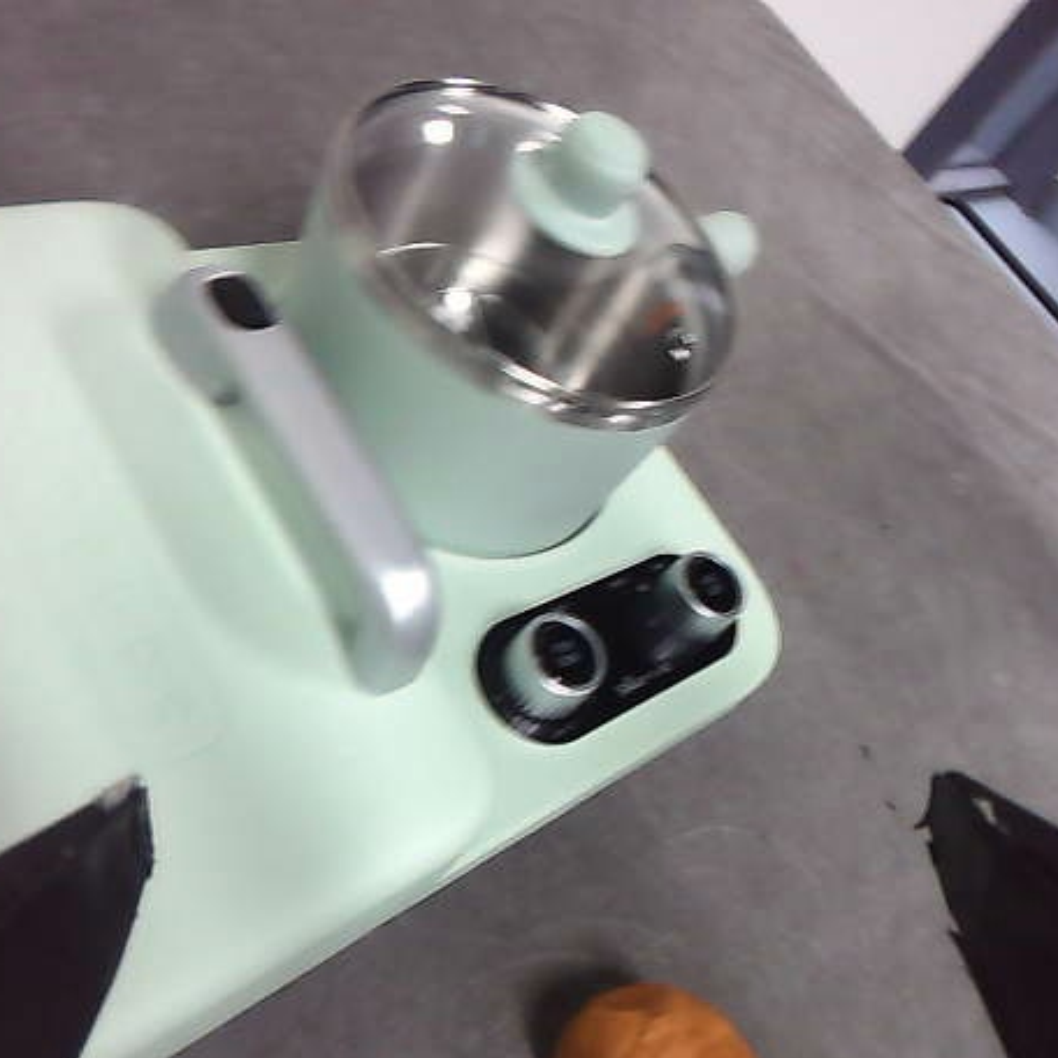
**Question:** Now find how far the lid near (x=537, y=244) is from the potato near (x=664, y=1049). Reply in plain English.
**Answer:** It comes to 27.4 centimeters.

**Question:** What would a ruler say the lid is, lengthwise? Reply in plain English.
**Answer:** Looks like 15.4 centimeters.

